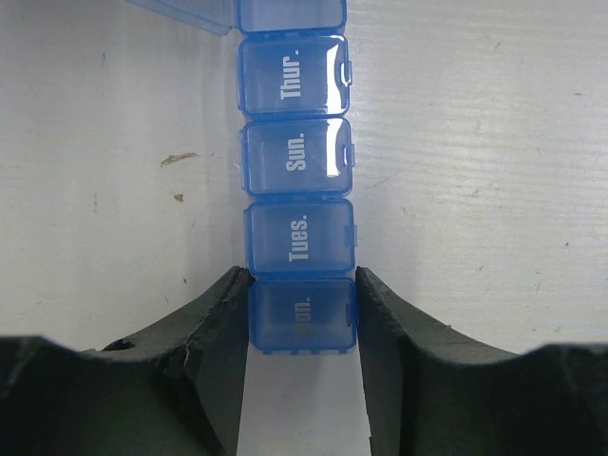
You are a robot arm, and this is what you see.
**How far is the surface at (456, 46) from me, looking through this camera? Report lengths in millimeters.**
Around 147 mm

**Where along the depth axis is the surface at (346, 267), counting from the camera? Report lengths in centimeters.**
Around 13.3 cm

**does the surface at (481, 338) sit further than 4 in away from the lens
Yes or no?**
Yes

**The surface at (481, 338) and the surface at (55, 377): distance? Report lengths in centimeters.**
Around 15.8 cm

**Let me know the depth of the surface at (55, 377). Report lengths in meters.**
Around 0.038 m

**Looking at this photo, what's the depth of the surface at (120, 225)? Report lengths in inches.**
Around 6.2 in

